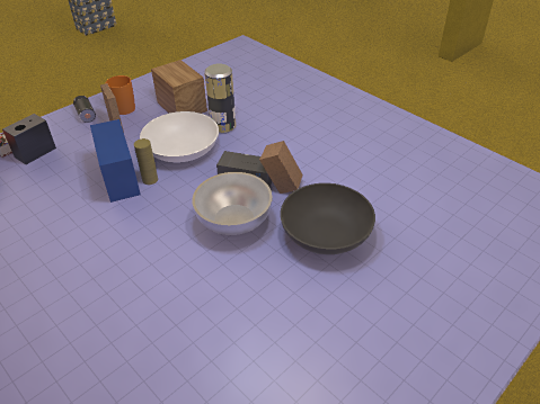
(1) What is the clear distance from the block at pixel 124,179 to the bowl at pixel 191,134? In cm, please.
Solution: About 3 centimetres.
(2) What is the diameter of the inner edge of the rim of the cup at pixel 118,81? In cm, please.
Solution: About 5 centimetres.
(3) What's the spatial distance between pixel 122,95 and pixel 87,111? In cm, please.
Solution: About 8 centimetres.
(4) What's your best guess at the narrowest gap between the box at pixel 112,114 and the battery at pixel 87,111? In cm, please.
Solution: About 3 centimetres.
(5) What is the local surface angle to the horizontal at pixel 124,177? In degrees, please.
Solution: About 90°.
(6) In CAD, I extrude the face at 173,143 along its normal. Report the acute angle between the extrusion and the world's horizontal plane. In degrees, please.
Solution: About 88°.
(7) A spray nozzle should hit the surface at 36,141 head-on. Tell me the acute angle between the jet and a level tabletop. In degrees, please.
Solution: About 0°.
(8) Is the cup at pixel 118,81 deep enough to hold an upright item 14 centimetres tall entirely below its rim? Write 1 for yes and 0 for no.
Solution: 0
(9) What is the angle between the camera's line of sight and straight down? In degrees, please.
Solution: About 47°.
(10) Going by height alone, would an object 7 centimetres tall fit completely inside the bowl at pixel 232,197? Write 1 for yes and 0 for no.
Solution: 0
